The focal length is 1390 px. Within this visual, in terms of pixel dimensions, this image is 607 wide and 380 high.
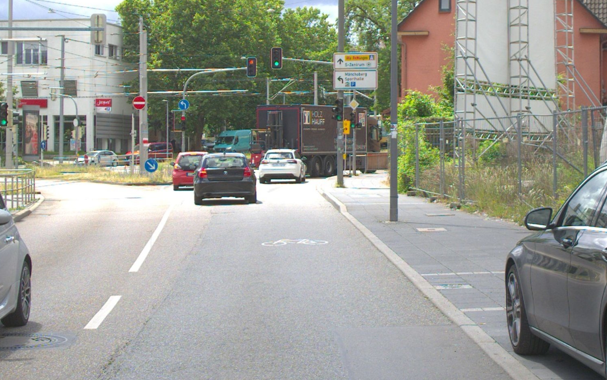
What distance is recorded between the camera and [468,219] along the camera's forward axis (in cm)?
2899

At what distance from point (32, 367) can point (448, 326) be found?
3.75m

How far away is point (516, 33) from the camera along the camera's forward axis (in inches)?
1594

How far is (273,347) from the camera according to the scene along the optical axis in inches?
440

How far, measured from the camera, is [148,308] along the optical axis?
14357 mm

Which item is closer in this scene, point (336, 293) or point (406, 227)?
point (336, 293)

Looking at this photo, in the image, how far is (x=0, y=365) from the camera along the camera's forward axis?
10.5 meters

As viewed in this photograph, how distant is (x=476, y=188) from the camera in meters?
30.6

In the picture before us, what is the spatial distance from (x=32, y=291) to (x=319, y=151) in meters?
57.8

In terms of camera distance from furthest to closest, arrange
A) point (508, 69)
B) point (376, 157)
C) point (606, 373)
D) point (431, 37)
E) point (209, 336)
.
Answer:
point (376, 157) > point (431, 37) > point (508, 69) > point (209, 336) > point (606, 373)

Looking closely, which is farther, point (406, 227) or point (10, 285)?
point (406, 227)

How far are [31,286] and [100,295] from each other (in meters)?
3.59

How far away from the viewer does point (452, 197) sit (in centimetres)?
3581

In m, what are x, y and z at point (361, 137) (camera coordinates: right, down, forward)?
(2.71, -2.42, 65.10)

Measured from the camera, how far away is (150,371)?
10.2m

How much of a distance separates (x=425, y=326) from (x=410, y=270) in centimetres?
540

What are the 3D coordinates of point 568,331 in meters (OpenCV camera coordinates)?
(1.63, 0.86, 8.57)

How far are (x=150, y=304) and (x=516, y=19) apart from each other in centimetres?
2731

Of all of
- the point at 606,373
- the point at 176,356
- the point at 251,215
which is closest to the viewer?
the point at 606,373

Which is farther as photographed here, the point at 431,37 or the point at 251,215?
the point at 431,37

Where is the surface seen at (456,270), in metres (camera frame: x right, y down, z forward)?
(1.91, 1.00, 17.34)

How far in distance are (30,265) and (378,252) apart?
9.70 metres

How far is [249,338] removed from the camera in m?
11.8
